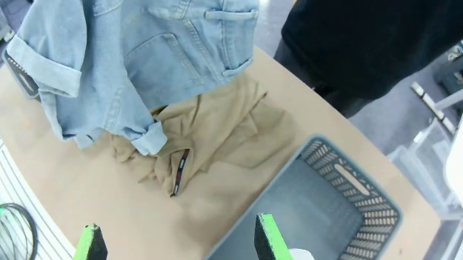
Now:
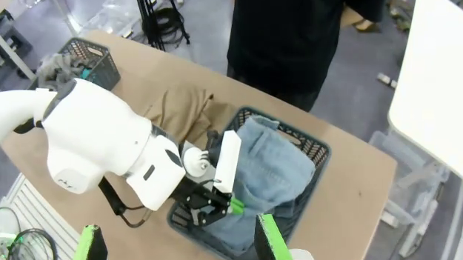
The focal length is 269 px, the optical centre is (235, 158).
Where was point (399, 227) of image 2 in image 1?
hidden
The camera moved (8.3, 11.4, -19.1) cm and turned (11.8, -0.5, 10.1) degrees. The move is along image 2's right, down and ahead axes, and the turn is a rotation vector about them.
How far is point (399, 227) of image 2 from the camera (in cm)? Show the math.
In image 1: hidden, so can't triangulate
Depth by eye ≈ 138.0 cm
